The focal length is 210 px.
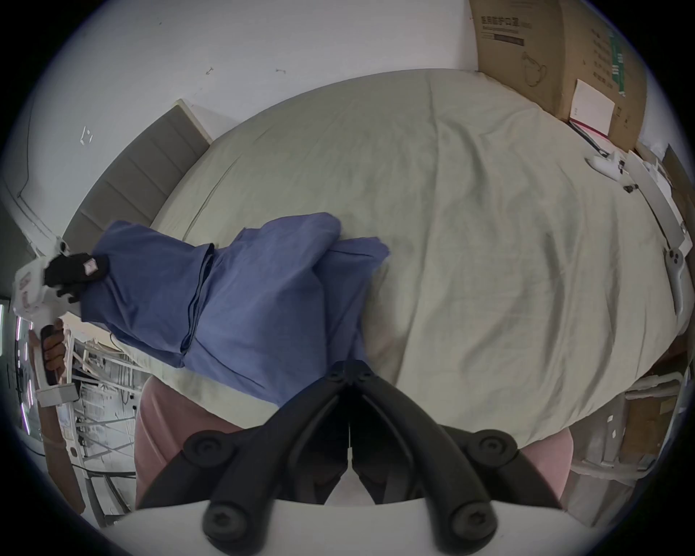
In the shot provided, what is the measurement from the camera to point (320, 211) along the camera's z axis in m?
0.242

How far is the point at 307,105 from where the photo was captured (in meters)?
0.525

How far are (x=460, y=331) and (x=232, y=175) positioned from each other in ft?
1.752

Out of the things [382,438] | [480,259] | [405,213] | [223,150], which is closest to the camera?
[382,438]

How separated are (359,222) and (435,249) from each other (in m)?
0.086

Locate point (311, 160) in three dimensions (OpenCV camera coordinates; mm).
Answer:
(-61, -202, 311)

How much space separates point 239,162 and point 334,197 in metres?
0.382

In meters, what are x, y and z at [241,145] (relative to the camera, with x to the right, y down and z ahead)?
(-0.343, -0.429, 0.517)

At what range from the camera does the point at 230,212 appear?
1.046ft

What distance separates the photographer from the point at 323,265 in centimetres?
19.4

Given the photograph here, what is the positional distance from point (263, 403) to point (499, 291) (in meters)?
0.236

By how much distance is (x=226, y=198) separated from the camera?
1.159ft

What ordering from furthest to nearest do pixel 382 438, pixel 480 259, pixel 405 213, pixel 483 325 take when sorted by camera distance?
pixel 405 213 > pixel 480 259 > pixel 483 325 > pixel 382 438

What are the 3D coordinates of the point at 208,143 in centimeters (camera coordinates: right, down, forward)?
(-81.1, -78.6, 85.2)

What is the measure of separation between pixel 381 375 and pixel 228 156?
71.0cm

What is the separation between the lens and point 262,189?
0.315m

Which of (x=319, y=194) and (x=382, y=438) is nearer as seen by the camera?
(x=382, y=438)

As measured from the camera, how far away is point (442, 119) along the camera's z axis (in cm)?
27.7

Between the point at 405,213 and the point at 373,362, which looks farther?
the point at 405,213

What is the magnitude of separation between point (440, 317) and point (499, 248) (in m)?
0.091

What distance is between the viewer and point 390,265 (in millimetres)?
184

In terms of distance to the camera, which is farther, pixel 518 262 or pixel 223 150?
pixel 223 150

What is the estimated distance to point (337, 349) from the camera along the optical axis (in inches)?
6.19
